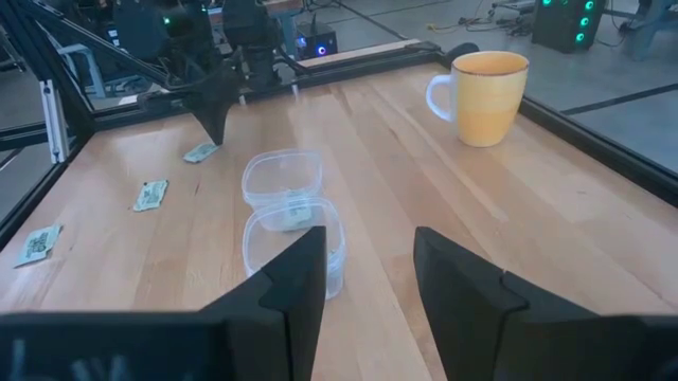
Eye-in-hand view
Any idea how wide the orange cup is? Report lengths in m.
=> 0.111
